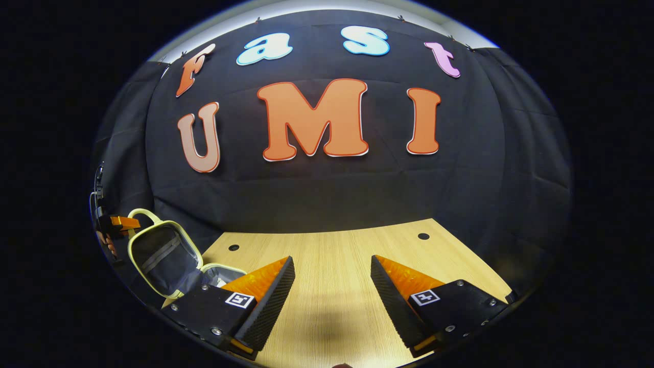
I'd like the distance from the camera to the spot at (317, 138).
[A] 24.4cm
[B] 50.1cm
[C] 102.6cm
B
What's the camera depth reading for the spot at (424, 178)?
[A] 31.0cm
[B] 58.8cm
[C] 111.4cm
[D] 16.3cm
B
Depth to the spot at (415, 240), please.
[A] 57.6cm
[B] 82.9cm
A
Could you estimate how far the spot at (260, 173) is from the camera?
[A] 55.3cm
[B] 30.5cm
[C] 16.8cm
A
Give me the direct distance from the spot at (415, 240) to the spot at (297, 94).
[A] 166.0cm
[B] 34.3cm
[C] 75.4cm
C
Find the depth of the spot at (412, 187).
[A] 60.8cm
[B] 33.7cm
A
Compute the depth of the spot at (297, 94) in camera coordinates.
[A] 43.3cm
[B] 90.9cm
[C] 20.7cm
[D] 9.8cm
A
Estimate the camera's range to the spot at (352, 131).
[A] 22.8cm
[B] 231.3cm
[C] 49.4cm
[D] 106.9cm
C
